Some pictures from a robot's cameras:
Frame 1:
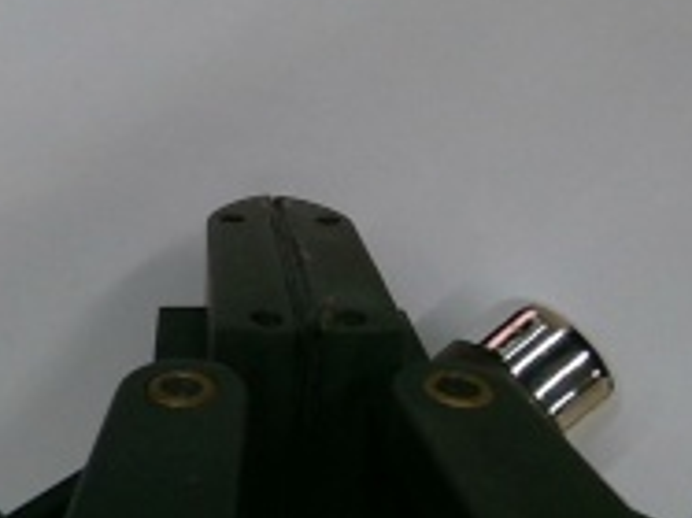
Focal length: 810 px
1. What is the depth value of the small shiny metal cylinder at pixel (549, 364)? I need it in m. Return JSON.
{"answer_m": 0.109}
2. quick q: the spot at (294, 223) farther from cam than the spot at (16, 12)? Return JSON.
{"answer": false}
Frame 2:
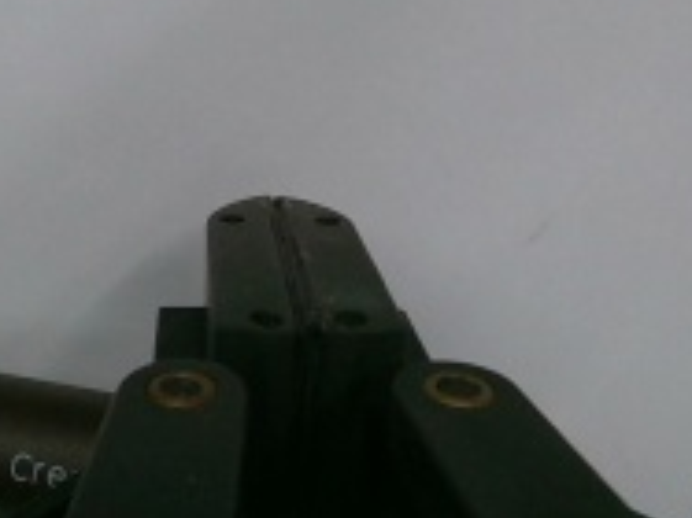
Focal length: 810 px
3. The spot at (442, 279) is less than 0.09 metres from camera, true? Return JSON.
{"answer": false}
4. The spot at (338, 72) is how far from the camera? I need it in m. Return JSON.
{"answer_m": 0.127}
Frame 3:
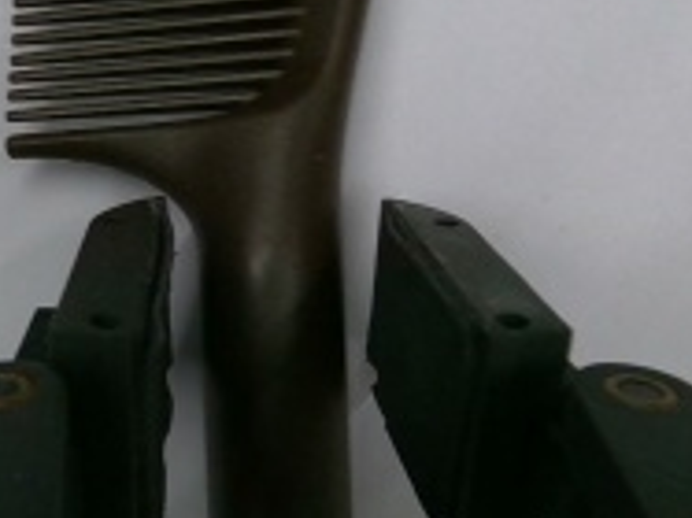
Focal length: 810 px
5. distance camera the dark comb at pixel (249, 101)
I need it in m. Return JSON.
{"answer_m": 0.093}
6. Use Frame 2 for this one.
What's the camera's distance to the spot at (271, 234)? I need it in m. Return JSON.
{"answer_m": 0.097}
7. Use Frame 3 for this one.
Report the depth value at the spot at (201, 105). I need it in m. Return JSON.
{"answer_m": 0.093}
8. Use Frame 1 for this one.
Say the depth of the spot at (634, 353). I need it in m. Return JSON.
{"answer_m": 0.116}
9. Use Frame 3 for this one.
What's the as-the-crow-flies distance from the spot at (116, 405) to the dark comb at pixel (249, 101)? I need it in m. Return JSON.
{"answer_m": 0.040}
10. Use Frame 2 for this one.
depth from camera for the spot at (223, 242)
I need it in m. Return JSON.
{"answer_m": 0.094}
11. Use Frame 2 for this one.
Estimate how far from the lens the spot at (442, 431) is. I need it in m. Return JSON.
{"answer_m": 0.069}
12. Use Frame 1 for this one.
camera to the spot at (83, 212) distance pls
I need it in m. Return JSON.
{"answer_m": 0.116}
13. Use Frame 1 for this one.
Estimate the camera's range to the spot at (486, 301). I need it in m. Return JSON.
{"answer_m": 0.116}
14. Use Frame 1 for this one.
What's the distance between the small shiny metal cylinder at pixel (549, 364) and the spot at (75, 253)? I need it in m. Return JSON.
{"answer_m": 0.067}
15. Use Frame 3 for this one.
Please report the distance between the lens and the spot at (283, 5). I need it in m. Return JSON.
{"answer_m": 0.094}
